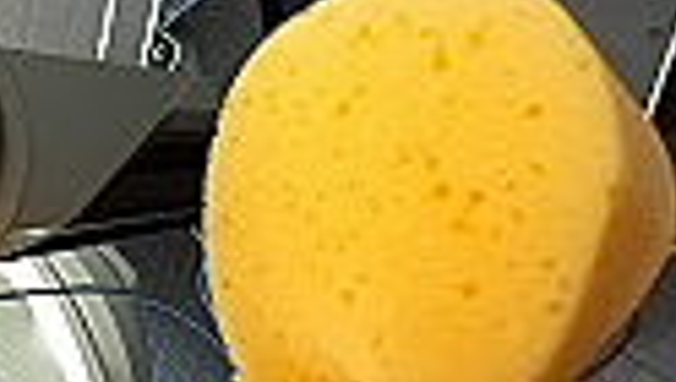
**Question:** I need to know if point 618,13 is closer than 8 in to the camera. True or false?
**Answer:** false

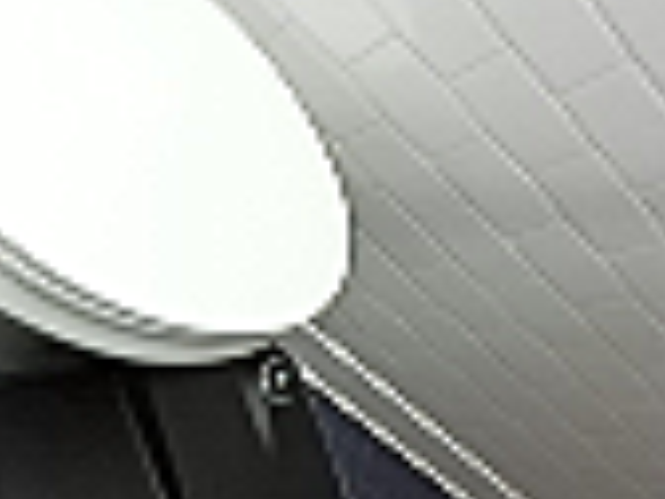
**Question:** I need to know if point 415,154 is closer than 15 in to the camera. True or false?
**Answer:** false

